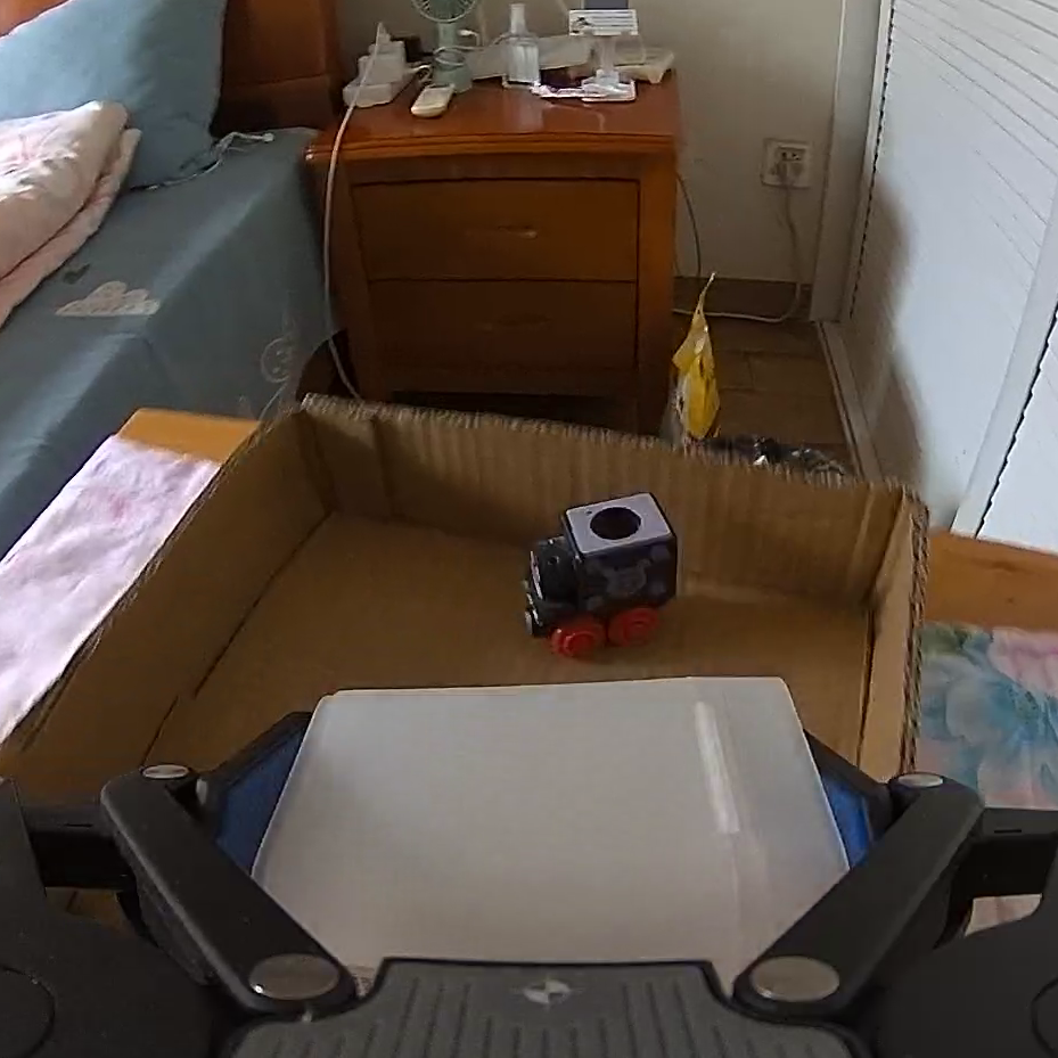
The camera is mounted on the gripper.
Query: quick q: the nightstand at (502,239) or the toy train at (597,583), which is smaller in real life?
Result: the toy train
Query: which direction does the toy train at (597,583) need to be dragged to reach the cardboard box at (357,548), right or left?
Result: left
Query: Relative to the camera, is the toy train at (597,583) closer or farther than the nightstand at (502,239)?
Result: closer
